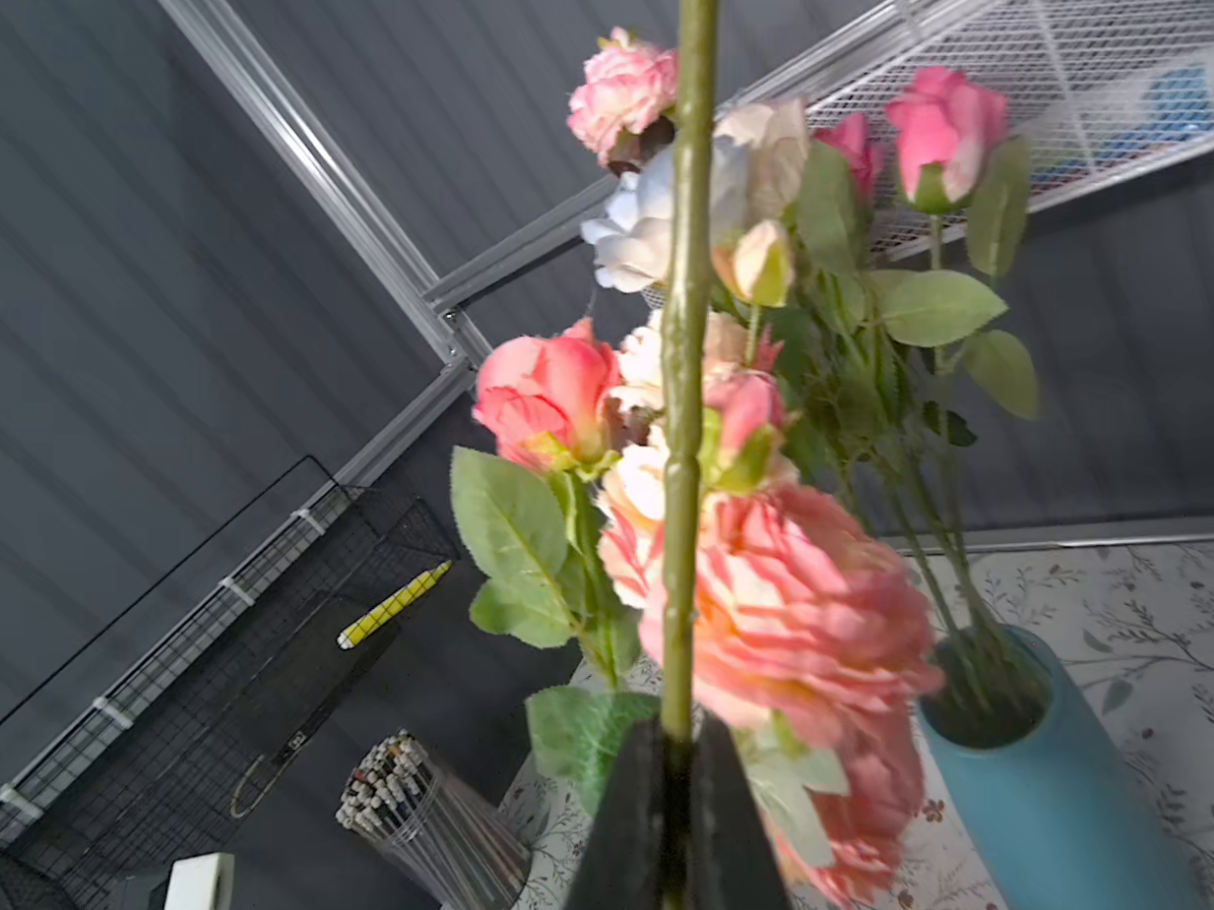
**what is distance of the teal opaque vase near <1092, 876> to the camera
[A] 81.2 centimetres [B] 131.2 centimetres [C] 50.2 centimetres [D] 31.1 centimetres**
[D]

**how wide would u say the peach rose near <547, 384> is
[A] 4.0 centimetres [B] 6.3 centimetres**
[B]

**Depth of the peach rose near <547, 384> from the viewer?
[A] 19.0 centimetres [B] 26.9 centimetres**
[B]

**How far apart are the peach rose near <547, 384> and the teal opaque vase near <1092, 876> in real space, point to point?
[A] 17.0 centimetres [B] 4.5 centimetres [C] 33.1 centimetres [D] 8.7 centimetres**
[C]

